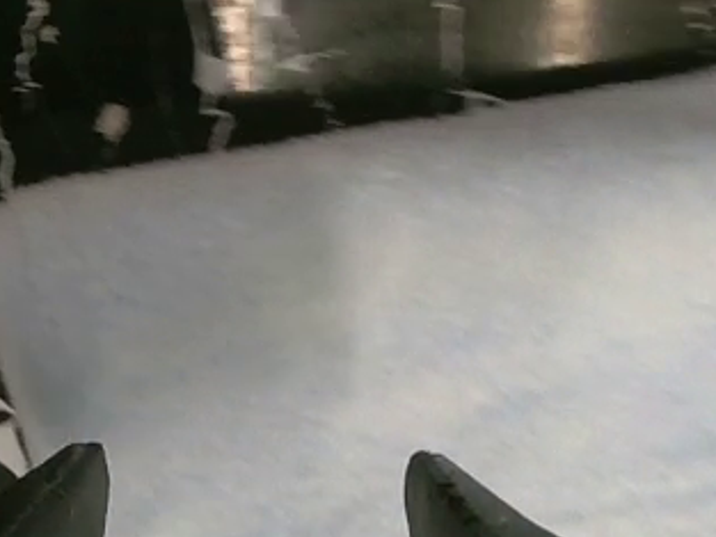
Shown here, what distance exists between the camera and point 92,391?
0.163 m

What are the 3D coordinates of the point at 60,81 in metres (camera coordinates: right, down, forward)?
(-0.053, -0.033, 0.158)

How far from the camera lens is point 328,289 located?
170 millimetres

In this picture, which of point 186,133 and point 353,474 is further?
point 353,474

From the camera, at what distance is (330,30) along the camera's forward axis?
170 mm

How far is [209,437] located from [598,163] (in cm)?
9.6

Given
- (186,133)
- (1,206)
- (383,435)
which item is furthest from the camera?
(383,435)

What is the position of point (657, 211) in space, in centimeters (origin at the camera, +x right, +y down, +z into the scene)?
(6.3, -1.2, 19.8)

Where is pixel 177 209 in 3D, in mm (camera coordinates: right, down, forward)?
(-32, -10, 155)

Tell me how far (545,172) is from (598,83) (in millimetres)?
23

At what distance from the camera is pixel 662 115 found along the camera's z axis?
19.1cm

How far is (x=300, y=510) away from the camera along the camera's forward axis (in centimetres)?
19.1

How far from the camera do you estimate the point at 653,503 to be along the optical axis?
0.713 feet

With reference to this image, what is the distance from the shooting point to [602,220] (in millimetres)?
193

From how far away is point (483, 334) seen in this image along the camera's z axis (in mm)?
187

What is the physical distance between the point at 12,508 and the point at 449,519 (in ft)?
0.184

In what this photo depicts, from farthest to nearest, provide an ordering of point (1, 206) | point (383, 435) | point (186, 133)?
point (383, 435), point (186, 133), point (1, 206)

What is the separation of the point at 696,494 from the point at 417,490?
108mm

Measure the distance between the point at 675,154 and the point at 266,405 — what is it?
100 mm

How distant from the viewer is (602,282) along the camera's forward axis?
0.644 feet

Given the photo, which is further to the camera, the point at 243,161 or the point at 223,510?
the point at 223,510

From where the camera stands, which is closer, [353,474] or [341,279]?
[341,279]
